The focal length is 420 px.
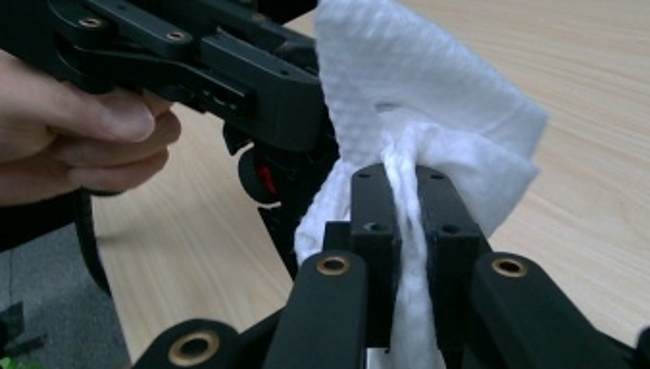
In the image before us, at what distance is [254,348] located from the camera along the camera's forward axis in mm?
63

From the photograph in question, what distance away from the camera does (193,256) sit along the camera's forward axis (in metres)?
0.281

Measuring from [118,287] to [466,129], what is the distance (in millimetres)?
254

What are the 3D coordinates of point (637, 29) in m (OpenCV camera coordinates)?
(0.261, -0.130, 0.324)

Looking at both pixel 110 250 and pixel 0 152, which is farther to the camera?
pixel 110 250

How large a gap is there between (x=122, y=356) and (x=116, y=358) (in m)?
0.014

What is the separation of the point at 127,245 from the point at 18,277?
4.715 feet

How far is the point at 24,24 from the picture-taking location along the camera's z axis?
0.132 m

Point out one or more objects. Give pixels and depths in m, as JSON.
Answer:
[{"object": "white textured wipe", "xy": [410, 98], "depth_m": 0.110}]

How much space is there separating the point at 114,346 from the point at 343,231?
122.2 cm

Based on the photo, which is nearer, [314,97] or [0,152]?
[314,97]

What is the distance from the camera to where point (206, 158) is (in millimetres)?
365

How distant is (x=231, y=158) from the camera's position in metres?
0.353

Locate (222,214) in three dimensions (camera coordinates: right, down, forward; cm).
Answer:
(-7.2, 2.1, 30.5)

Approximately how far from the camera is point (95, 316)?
1211mm

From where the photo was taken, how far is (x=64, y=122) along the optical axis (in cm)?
15.1

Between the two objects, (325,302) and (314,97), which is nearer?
(325,302)

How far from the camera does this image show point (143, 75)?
123 millimetres
